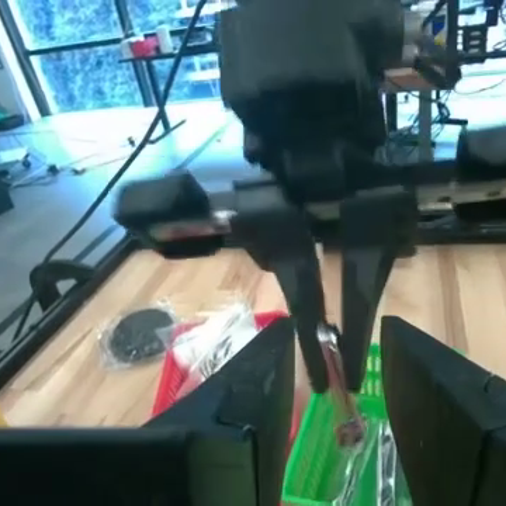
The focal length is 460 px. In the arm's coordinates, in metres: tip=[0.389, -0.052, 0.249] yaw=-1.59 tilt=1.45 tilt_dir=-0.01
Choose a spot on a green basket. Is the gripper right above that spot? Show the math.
Green basket: at (314, 479)
Where the gripper would land: below the image
Gap right in the image ≈ -0.031 m
Gap up in the image ≈ 0.134 m
Image right, in the arm's axes = (cos(yaw), sin(yaw)) = (cos(-1.59), sin(-1.59)) = (-0.019, -1.000)
Image up, in the arm's axes = (-sin(yaw), cos(yaw)) = (1.000, -0.019)
Move = gap right × image right + gap up × image up = -0.031 × (-0.019, -1.000) + 0.134 × (1.000, -0.019) = (0.135, 0.028) m
Target = tip + move = (0.389, -0.052) + (0.135, 0.028) = (0.524, -0.024) m
Distance to move = √(0.135² + 0.028²) = 0.138 m
Lined up (within 0.02 m)? 0.138 ≥ 0.02, so no
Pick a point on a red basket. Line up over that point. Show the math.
Red basket: at (173, 378)
Where the gripper would land: below the image
Gap right in the image ≈ -0.151 m
Gap up in the image ≈ 0.224 m
Image right, in the arm's axes = (cos(yaw), sin(yaw)) = (cos(-1.59), sin(-1.59)) = (-0.019, -1.000)
Image up, in the arm's axes = (-sin(yaw), cos(yaw)) = (1.000, -0.019)
Move = gap right × image right + gap up × image up = -0.151 × (-0.019, -1.000) + 0.224 × (1.000, -0.019) = (0.227, 0.147) m
Target = tip + move = (0.389, -0.052) + (0.227, 0.147) = (0.616, 0.095) m
Distance to move = √(0.227² + 0.147²) = 0.270 m
Lined up already (within 0.02 m)? 0.270 ≥ 0.02, so no
